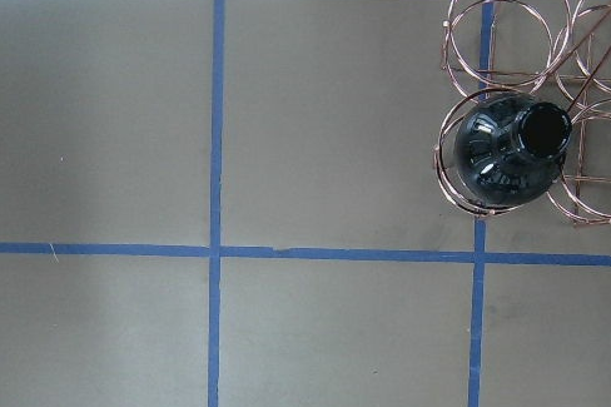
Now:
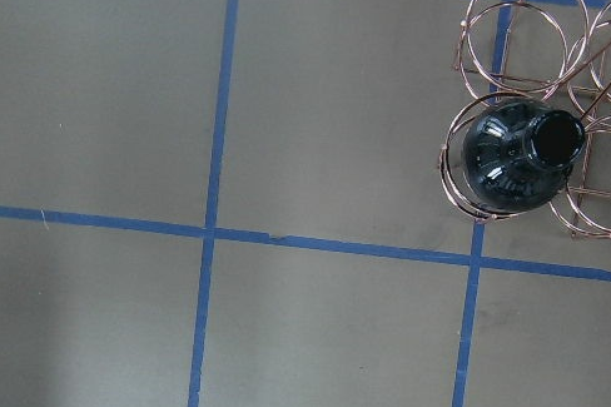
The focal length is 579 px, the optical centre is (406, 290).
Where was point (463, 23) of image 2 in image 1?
[446, 23]
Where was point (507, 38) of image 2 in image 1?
[492, 33]
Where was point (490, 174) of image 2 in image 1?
[483, 171]
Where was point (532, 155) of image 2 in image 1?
[521, 149]
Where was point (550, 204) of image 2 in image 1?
[547, 195]
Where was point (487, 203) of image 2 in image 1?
[484, 199]
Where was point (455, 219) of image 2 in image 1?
[455, 218]
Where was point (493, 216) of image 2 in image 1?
[492, 211]
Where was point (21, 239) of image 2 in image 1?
[33, 273]
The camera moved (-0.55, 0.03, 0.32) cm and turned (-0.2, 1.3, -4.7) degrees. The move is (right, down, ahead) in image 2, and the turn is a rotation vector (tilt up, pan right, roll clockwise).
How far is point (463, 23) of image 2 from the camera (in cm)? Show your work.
Same point in image 1: (446, 23)
Lens distortion: small
With the camera's turn undone = (446, 23) rotated by (0.2, -1.3, 4.7) degrees = (455, 25)
Disparity in x = 455 - 463 = -8 px, too small to triangulate
Depth by eye ≈ 45.0 cm
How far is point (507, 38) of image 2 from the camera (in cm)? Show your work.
Same point in image 1: (492, 33)
Lens distortion: small
With the camera's turn undone = (492, 33) rotated by (0.2, -1.3, 4.7) degrees = (500, 39)
Disparity in x = 500 - 507 = -7 px, too small to triangulate
Depth by eye ≈ 51.3 cm
